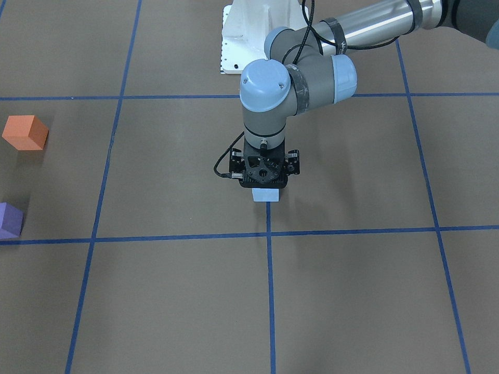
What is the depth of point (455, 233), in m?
0.854
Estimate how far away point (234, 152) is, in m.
0.726
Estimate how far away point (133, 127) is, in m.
0.932
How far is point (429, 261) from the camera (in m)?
0.826
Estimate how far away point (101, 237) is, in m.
0.813
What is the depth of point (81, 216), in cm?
83.3
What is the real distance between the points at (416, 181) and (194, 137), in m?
0.582
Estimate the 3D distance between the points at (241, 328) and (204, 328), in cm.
7.8
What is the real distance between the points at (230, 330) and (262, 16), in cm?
76.1
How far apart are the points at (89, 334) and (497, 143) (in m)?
1.080
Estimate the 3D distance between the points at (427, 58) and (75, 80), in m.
1.010
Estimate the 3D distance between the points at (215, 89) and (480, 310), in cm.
85.8
